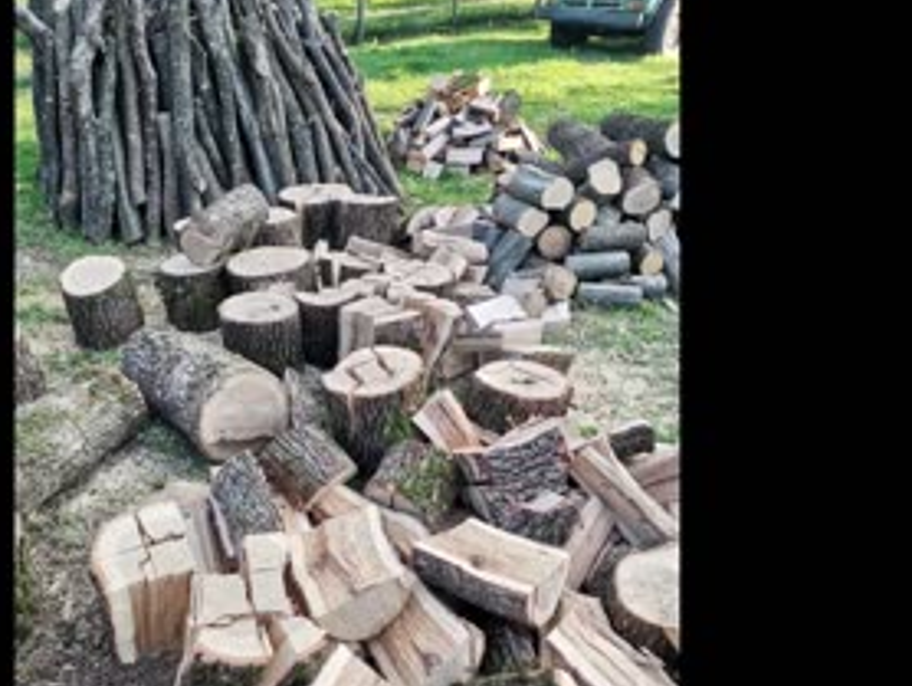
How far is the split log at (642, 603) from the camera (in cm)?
308.8
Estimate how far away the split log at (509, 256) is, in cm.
586.3
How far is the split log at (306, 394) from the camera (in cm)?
404.1
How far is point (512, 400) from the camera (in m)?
3.88
